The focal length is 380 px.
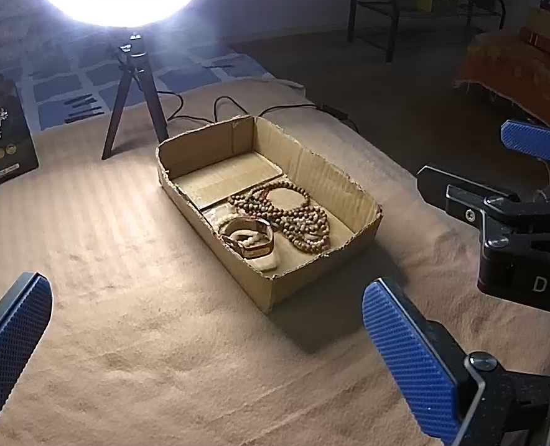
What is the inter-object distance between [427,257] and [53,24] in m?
1.18

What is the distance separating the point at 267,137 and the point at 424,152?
886mm

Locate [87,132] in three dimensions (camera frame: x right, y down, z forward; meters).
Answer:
(-0.325, -0.155, 0.597)

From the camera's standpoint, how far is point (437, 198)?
163mm

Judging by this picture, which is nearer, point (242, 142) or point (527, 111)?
point (242, 142)

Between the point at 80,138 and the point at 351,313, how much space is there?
0.51 metres

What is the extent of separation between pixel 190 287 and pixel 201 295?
0.02m

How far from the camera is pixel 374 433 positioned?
0.994 ft

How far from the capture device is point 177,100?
0.69 meters

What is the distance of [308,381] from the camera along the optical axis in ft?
1.11

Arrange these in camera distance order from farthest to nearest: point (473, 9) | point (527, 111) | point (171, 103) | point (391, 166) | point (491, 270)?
1. point (473, 9)
2. point (527, 111)
3. point (171, 103)
4. point (391, 166)
5. point (491, 270)

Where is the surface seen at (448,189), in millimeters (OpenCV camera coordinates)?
(76, -12, 154)

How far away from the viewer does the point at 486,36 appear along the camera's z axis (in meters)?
1.43

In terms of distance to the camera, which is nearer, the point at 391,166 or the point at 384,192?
the point at 384,192

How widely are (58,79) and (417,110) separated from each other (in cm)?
132.0

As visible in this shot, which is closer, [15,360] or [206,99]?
[15,360]

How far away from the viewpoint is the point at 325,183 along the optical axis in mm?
487

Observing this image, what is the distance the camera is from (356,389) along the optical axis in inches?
13.12

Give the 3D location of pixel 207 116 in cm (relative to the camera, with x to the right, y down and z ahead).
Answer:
(-11.9, -19.0, 65.8)

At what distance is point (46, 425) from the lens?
265 mm

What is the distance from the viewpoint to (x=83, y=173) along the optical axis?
0.52 m

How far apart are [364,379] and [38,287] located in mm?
319

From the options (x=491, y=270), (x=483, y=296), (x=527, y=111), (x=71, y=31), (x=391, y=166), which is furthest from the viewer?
(x=527, y=111)
